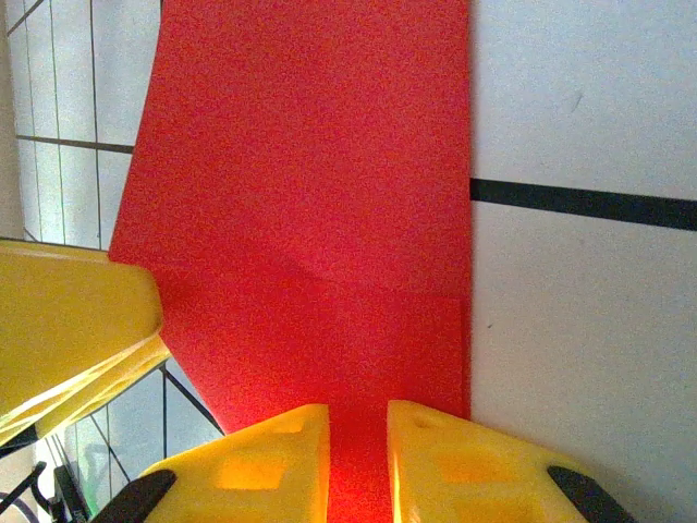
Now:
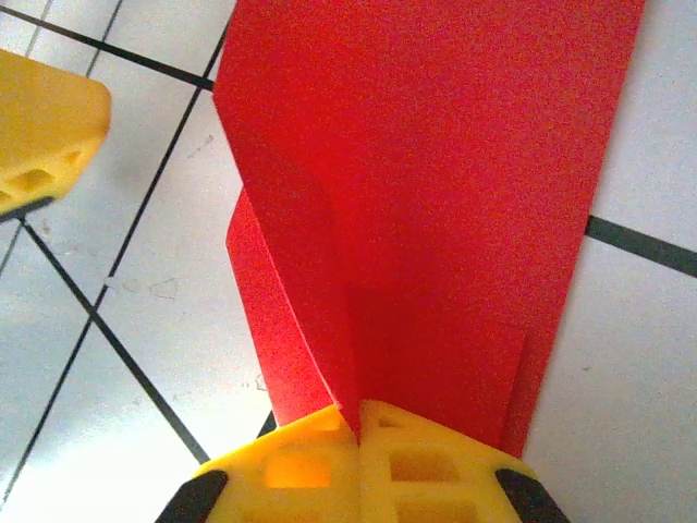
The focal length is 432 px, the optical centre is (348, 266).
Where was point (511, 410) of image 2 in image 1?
[444, 379]
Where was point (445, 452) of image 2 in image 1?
on the gripper
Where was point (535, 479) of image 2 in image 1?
on the gripper
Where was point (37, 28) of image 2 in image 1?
[59, 147]
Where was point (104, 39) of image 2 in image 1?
[96, 139]
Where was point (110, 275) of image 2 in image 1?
hidden
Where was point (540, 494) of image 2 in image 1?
on the gripper
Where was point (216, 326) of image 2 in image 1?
hidden
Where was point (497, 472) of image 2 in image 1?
on the gripper
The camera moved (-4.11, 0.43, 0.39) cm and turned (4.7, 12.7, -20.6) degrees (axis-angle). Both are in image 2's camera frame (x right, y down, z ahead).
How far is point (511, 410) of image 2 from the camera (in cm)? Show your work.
Same point in image 1: (444, 379)
Lens distortion: small
Corrected for the turn = (444, 379) rotated by (-4.7, -12.7, 20.6) degrees = (297, 425)
Disparity in x = 297 - 511 = -214 px
Pixels from centre = 297 - 348 = -51 px
Depth = (focal length × move right - pixels from centre × move ahead) / disparity = (432 × (-4.11) - (-51) × 0.39) / (-214) = (-1775.52 - (-19.89)) / (-214) = -1755.63 / (-214) = 8.2 cm
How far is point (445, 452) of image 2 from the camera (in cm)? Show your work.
Same point in image 1: it moves with the camera, so can't triangulate
Depth by eye ≈ 6.9 cm
